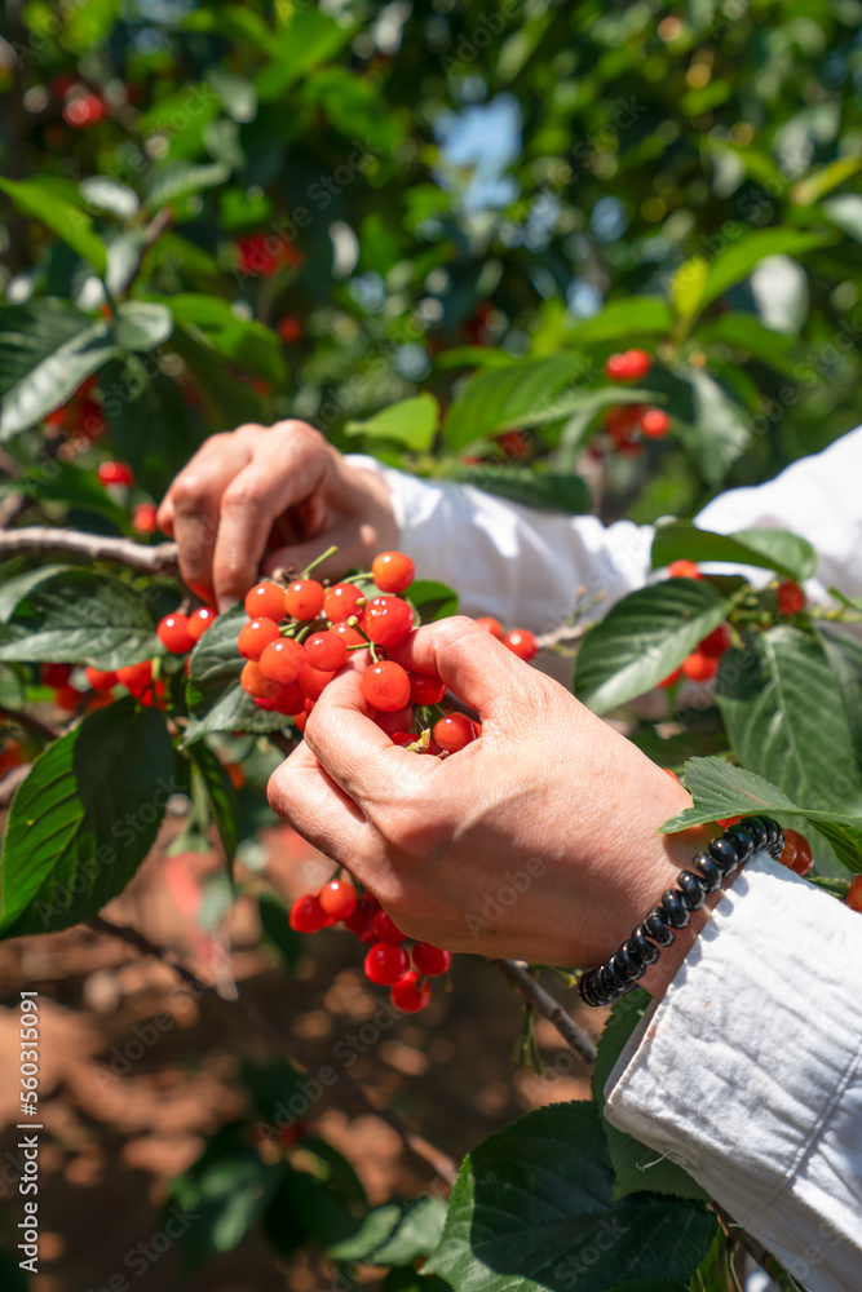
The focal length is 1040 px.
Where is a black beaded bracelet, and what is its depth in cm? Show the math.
Pixel: (681, 907)
Edges: (586, 1000), (769, 817)
Size in pixels = √((769 − 586)² + (1000 − 817)²) = 259 px
Physical size ≈ 6.3 cm
Distance from the camera = focal length × physical size ÷ size in pixels = 1040 × 6.3 ÷ 259 = 25.3 cm
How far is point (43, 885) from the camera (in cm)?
35.0
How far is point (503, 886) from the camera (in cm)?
25.1
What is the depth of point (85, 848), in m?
0.36
